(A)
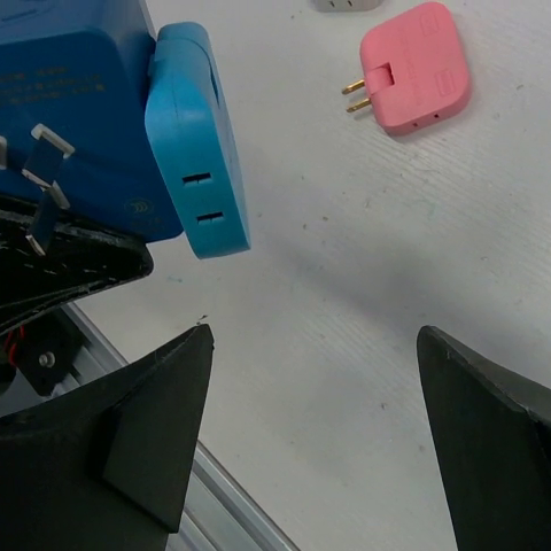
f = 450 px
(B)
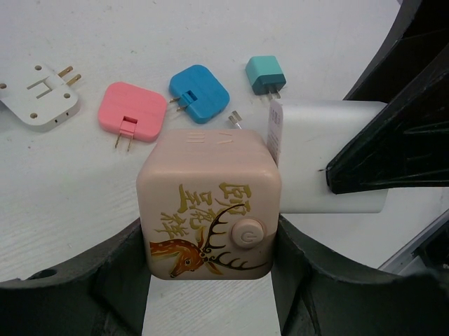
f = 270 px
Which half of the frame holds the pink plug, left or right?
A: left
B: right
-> A
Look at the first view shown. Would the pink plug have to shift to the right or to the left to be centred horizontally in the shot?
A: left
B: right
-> A
